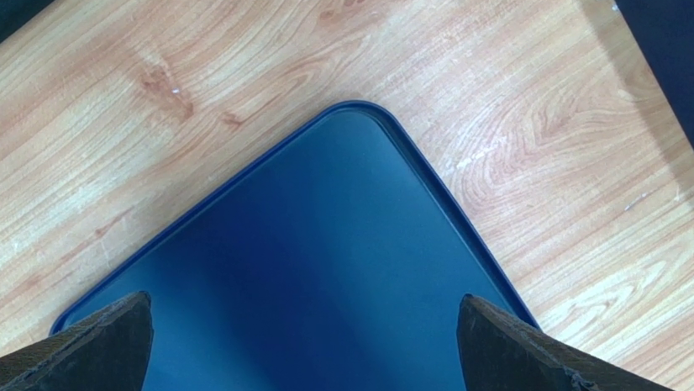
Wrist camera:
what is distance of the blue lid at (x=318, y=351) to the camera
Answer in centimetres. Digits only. 25.5
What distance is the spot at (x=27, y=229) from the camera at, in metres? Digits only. 0.227
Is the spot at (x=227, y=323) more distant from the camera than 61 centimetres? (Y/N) N
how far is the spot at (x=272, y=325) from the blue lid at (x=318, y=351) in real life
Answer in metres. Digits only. 0.025
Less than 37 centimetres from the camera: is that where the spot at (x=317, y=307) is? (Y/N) Y
